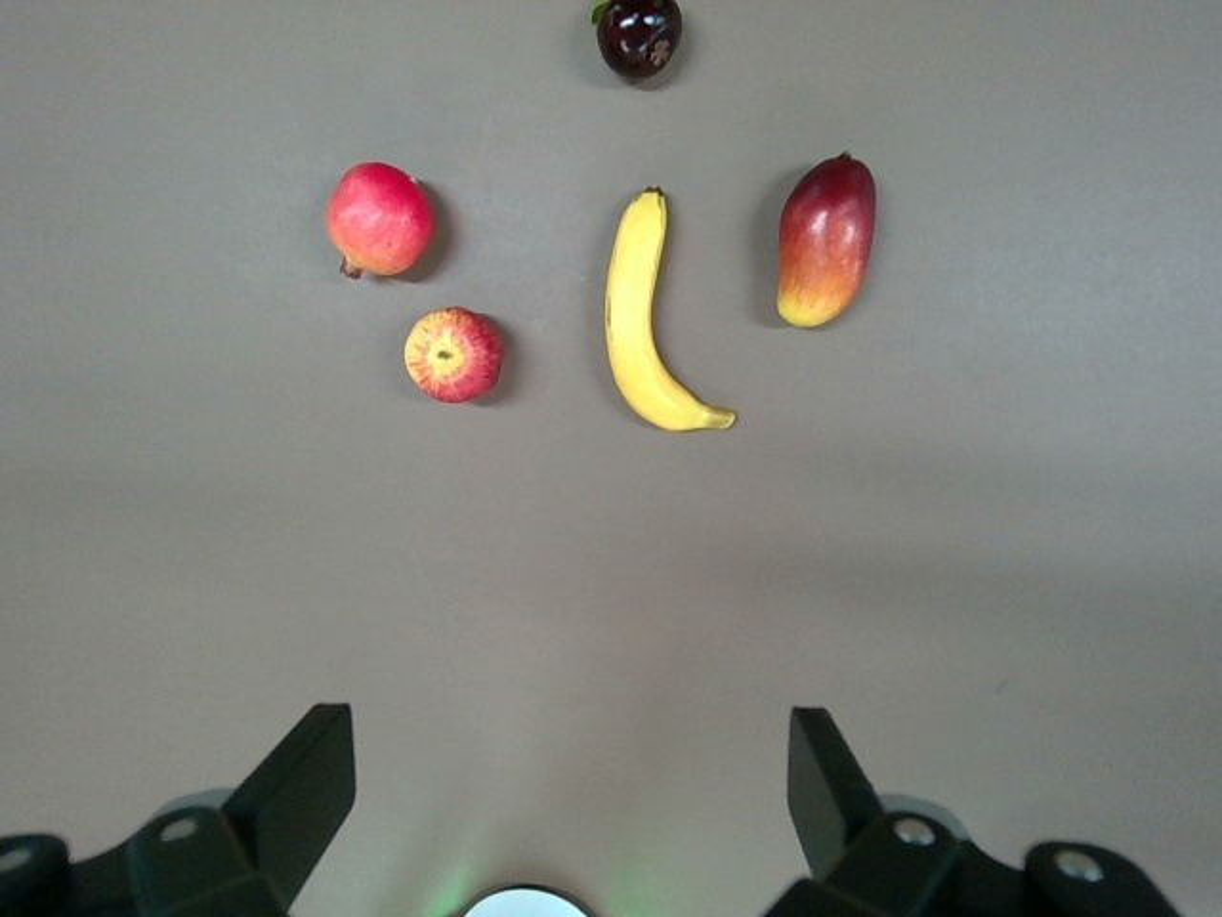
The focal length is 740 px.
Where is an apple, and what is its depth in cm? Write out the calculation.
Pixel: (451, 352)
Opposite edges: (405, 354), (501, 354)
Size in pixels = 501 - 405 = 96 px
True size ~ 7.1 cm
Depth = focal length * true size / size in pixels = 740 * 7.1 / 96 = 54.7 cm
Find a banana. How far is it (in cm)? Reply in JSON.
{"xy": [646, 383], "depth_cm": 56.8}
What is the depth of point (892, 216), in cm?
56.8
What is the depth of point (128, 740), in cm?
70.0
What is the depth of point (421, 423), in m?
0.62
